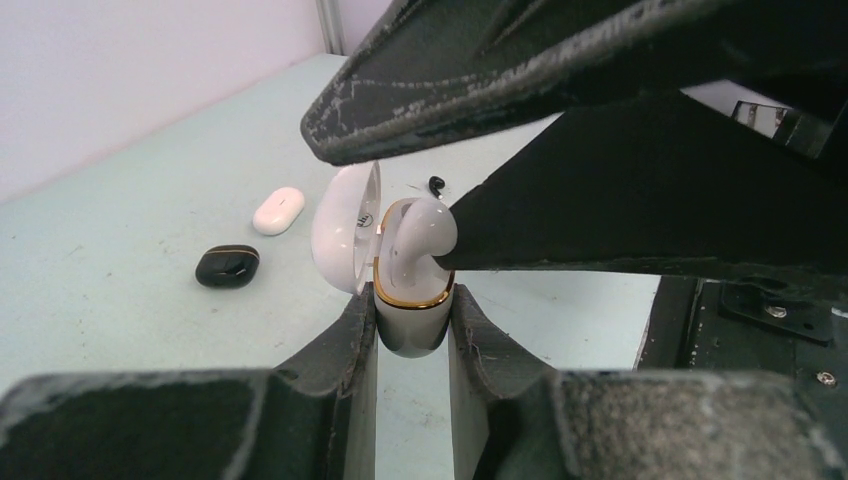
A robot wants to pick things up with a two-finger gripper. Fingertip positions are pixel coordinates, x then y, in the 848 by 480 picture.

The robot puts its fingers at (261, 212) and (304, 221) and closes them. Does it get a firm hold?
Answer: Yes

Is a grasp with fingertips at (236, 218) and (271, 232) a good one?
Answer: No

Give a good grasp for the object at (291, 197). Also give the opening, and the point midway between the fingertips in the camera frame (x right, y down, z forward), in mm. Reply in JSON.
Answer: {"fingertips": [[256, 239], [314, 200]], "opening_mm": 77, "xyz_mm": [-148, -24, 454]}

